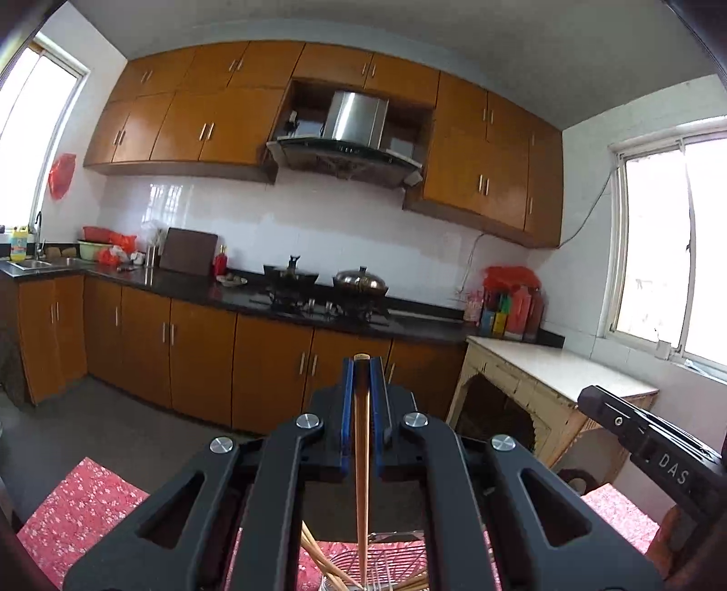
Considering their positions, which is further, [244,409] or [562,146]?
[562,146]

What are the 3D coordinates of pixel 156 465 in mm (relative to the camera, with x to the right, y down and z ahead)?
(-900, 739, 798)

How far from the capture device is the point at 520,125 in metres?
1.434

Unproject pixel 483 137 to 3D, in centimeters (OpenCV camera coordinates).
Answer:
(74.0, -97.1, 141.2)

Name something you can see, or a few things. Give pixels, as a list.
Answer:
- pale chopstick (362, 477)
- wire basket (386, 561)

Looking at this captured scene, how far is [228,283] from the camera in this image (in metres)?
1.482

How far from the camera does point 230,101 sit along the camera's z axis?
3.948ft

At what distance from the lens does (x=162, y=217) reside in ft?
5.117

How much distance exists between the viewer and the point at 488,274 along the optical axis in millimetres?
1858

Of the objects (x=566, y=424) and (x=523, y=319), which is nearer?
(x=566, y=424)

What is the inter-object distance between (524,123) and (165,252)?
2.597m

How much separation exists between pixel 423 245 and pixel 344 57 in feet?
4.449

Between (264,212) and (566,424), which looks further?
(264,212)

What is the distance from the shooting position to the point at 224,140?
4.060 ft

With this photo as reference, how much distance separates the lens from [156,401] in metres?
1.174

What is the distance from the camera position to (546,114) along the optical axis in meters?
1.425

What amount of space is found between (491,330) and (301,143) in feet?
5.273

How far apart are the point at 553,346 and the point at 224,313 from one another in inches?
75.00
